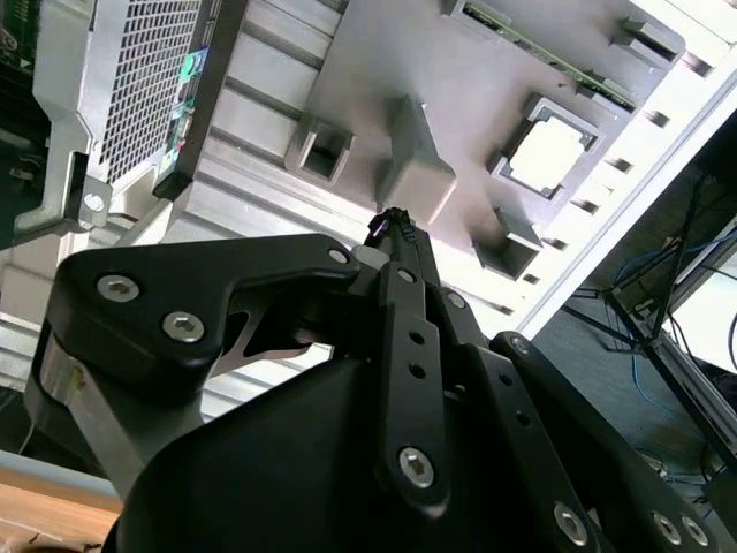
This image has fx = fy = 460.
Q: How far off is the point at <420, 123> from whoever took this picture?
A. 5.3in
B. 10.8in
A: B
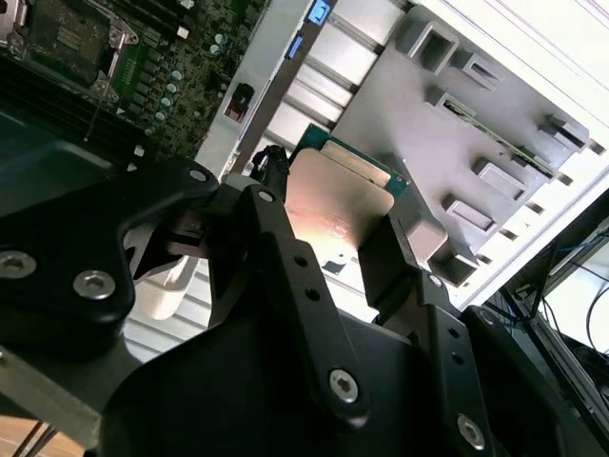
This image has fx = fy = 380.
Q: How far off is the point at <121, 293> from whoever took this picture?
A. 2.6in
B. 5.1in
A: A
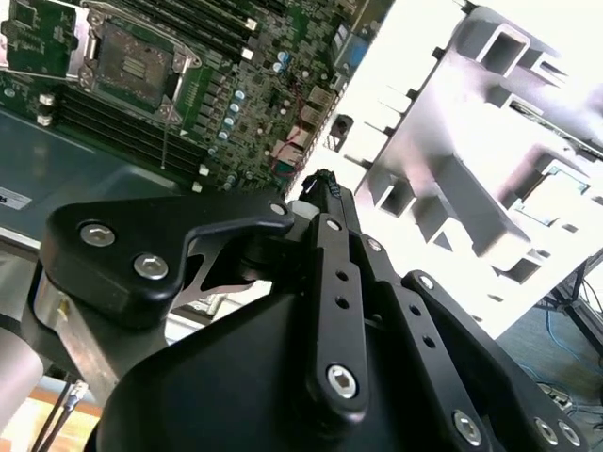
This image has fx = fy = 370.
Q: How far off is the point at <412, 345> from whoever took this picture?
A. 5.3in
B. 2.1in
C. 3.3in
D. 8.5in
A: C
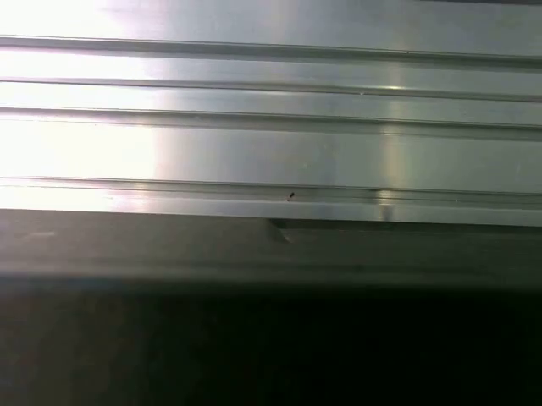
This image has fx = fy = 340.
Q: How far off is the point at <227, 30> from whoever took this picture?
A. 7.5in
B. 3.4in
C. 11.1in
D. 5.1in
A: A
